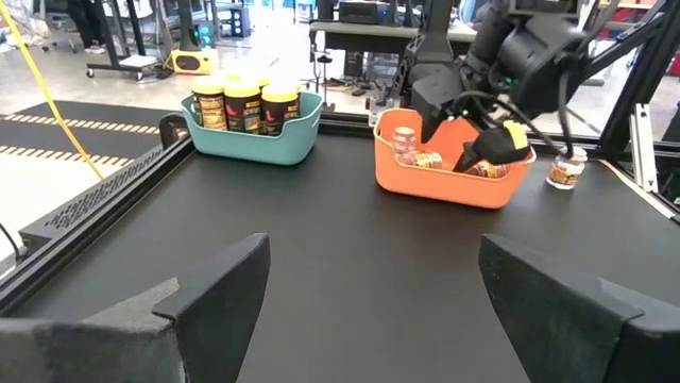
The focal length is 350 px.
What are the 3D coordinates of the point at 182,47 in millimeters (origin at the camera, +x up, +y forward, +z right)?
(1599, 3707, -1744)

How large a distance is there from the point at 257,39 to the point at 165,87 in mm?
1657

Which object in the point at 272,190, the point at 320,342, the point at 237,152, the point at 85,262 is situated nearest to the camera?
the point at 320,342

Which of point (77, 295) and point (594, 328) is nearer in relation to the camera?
point (594, 328)

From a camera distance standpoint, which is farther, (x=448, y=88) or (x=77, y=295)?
(x=448, y=88)

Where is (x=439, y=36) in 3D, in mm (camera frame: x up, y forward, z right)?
(256, 555, 156)

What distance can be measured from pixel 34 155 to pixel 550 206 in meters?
2.860

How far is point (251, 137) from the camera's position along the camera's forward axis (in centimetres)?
50.4

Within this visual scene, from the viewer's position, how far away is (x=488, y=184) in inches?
16.98

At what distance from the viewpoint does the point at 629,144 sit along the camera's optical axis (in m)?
0.604

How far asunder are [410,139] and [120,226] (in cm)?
39.1

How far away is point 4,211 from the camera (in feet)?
5.617

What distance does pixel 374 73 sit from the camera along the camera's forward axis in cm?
356.7

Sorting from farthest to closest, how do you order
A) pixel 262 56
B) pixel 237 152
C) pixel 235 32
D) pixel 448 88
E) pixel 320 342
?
pixel 235 32
pixel 262 56
pixel 237 152
pixel 448 88
pixel 320 342

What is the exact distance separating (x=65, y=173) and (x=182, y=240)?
2.238 m

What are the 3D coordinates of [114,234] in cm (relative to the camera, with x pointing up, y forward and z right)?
(-4.4, 37.6, -25.2)

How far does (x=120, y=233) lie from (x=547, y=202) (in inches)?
21.72

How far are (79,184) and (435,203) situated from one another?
2.206 m

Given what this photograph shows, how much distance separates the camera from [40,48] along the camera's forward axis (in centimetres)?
441.7

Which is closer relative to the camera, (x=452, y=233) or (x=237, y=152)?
(x=452, y=233)

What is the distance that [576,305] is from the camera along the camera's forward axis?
6.6cm

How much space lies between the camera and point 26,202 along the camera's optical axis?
5.840 ft

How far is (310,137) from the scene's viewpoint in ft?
1.782
